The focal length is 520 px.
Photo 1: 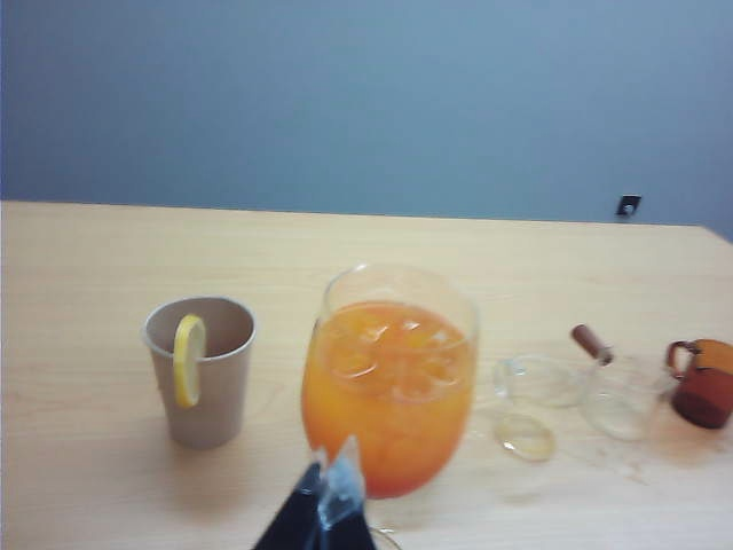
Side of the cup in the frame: left.
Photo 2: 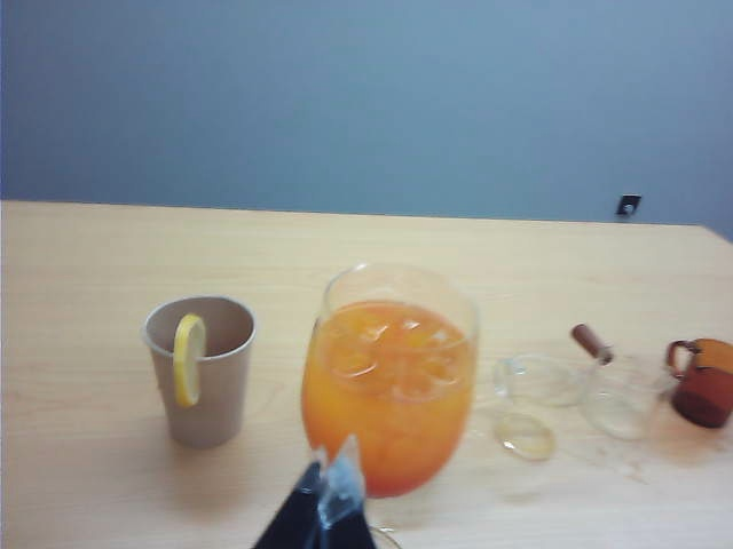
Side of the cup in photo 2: left.
